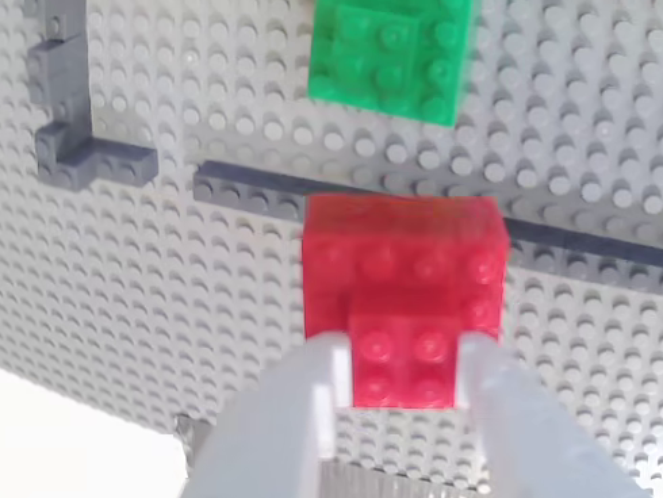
Quick one: the red brick at pixel (406,359) or the surface at (149,6), which is farther out from the camera? the surface at (149,6)
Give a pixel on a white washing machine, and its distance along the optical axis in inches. This image doesn't seem to have a white washing machine in it.
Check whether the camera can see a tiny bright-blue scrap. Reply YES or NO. NO
